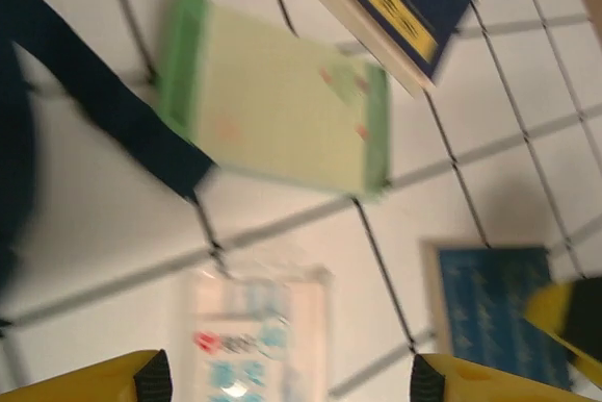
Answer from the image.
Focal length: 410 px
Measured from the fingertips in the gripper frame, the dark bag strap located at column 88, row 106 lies 9.7 cm left, 3.5 cm up and 13.4 cm forward.
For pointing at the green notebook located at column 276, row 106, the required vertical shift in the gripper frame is up.
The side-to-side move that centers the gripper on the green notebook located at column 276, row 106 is 0.7 cm left.
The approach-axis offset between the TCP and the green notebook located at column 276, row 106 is 17.0 cm.
